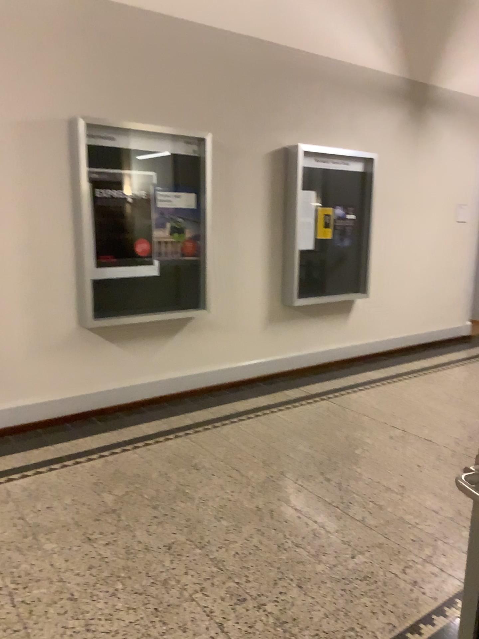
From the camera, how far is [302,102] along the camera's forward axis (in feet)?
16.3

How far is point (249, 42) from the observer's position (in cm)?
455

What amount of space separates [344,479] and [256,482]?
52 cm

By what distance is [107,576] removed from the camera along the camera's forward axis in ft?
7.46

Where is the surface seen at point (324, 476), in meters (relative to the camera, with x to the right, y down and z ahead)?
(0.52, 0.99, 3.19)

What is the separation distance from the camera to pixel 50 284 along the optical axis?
385cm

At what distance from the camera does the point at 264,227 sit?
4.95m

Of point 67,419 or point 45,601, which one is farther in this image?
point 67,419

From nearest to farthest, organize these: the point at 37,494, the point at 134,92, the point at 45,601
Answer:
the point at 45,601
the point at 37,494
the point at 134,92

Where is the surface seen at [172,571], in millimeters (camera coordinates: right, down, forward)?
(-289, 1129, 2318)

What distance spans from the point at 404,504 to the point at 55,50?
3.63 metres

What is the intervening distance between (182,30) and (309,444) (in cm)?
330

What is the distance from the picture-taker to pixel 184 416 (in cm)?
413

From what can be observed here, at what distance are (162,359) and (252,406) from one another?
85cm

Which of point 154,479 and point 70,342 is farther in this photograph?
point 70,342

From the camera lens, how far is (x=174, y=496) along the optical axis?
9.64 ft

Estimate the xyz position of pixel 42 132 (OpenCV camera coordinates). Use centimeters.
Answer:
(-135, -124, 366)

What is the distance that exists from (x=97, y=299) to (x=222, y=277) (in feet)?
3.89

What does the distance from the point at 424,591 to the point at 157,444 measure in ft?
6.40

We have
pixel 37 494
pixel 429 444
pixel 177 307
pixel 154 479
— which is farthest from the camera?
pixel 177 307

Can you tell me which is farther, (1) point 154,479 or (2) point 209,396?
(2) point 209,396

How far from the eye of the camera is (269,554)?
2457 millimetres

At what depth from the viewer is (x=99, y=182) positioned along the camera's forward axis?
387 centimetres
